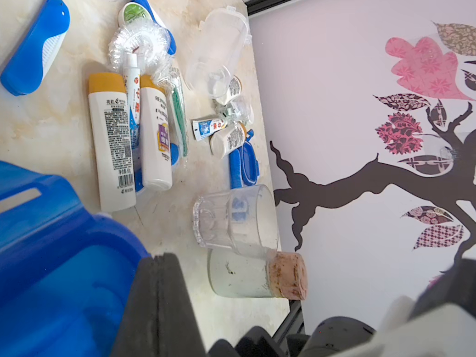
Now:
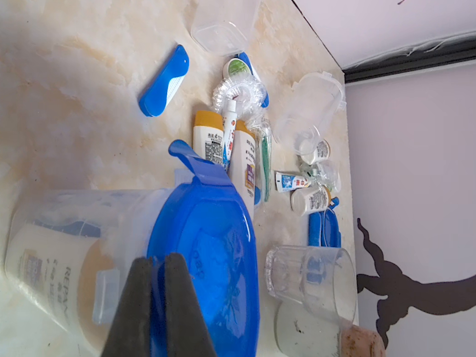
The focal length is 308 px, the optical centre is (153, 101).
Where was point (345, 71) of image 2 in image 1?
[248, 3]
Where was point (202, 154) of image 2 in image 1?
[102, 129]
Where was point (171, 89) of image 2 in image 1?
[48, 53]
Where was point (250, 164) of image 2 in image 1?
[162, 123]
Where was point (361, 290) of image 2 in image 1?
[278, 204]
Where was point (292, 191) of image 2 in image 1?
[210, 136]
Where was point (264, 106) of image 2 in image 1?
[171, 53]
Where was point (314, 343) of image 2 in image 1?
[245, 279]
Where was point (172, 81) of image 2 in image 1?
[48, 42]
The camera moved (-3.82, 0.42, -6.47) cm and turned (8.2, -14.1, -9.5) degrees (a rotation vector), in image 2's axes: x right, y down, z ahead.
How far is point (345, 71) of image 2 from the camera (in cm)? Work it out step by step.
In image 1: (248, 3)
Lens distortion: small, but non-square pixels can throw off triangulation
Depth: about 92.2 cm
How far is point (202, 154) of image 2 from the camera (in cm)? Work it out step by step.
In image 1: (102, 129)
Lens distortion: small
Without the rotation = (102, 129) rotated by (-8.2, 14.1, 9.5) degrees = (170, 171)
Parallax in x = 170 - 202 = -32 px
Pixels from centre = 170 - 153 = 17 px
Depth = (focal length * move right - pixels from centre * move ahead) / parallax = (308 * (-3.82) - 17 * (-6.47)) / (-32) = (-1176.56 - (-109.99)) / (-32) = -1066.57 / (-32) = 33.3 cm
